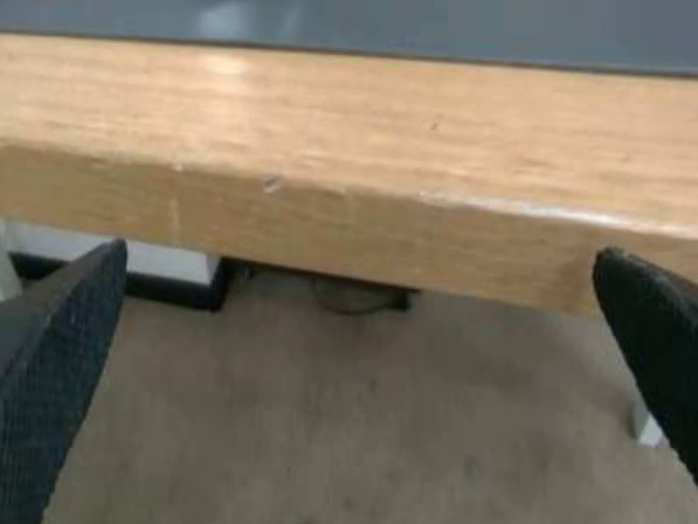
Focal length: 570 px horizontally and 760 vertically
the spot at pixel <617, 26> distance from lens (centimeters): 18.7
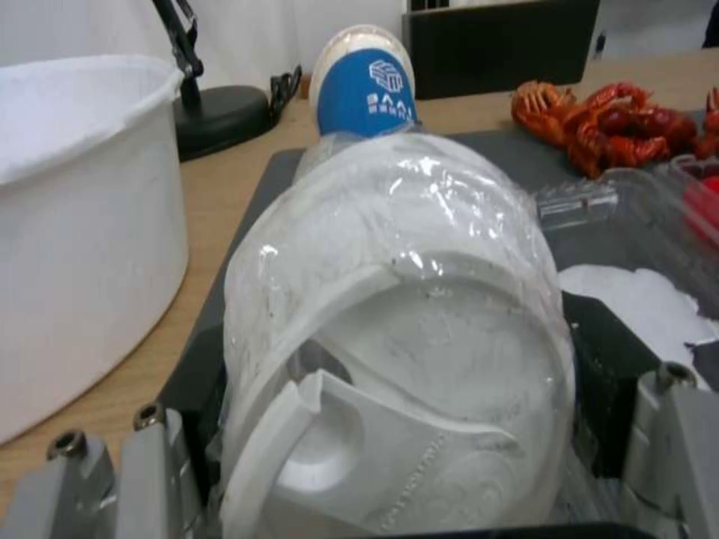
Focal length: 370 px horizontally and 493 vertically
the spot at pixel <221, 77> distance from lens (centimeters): 57.3
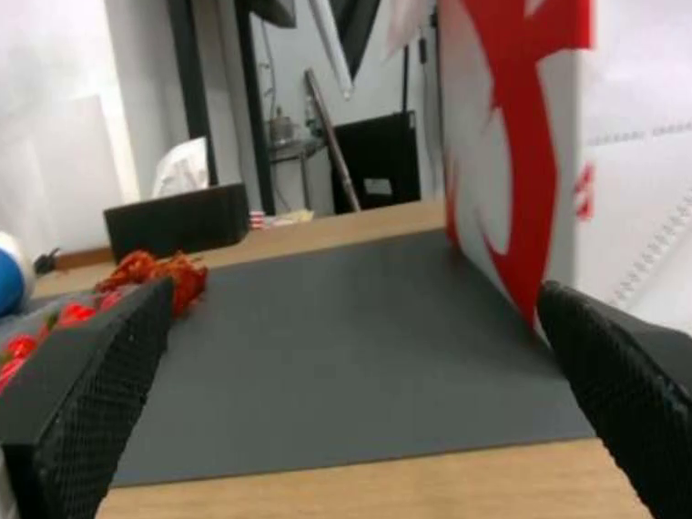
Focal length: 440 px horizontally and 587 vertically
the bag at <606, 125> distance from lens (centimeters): 23.5
